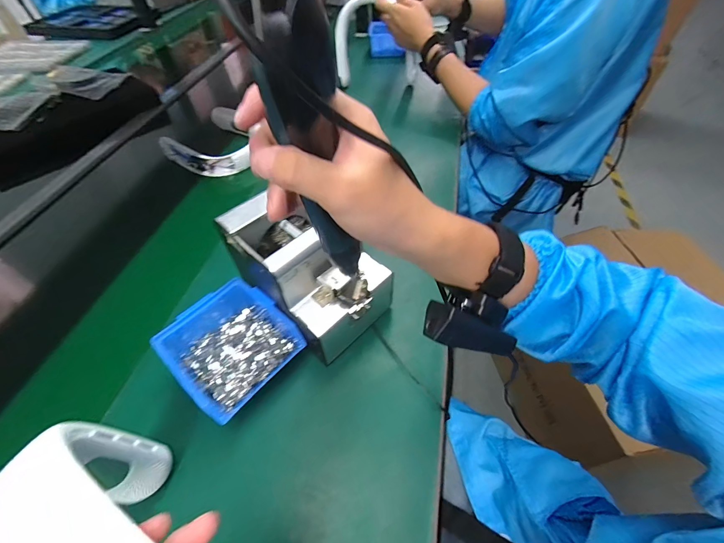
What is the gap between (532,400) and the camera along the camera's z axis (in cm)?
93.8

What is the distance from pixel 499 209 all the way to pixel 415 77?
17.70 inches

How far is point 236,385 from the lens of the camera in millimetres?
398

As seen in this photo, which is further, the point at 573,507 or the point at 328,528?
the point at 573,507

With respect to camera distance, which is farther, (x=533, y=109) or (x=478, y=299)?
(x=533, y=109)

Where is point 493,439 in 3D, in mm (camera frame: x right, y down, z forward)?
(211, 271, 536)

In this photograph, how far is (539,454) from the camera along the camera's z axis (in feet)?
1.616

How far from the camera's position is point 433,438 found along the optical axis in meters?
0.376

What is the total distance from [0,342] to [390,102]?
5.195 feet

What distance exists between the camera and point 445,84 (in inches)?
31.03

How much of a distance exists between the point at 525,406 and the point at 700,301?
0.827 metres

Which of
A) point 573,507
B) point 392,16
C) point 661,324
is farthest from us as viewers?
point 392,16

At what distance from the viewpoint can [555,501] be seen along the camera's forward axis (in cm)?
40.4

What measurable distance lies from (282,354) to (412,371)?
0.163m

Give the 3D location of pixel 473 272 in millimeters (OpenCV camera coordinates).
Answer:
(81, 1, 239)

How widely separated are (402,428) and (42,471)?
30.8 centimetres

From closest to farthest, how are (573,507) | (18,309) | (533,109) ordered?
(573,507) → (533,109) → (18,309)

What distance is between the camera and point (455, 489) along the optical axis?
502 millimetres

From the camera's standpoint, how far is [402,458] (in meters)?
0.369

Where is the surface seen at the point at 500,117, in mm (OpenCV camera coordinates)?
(290, -324, 686)

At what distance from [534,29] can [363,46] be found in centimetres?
73.8

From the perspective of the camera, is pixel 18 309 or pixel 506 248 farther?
pixel 18 309

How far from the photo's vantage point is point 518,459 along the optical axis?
0.484 meters
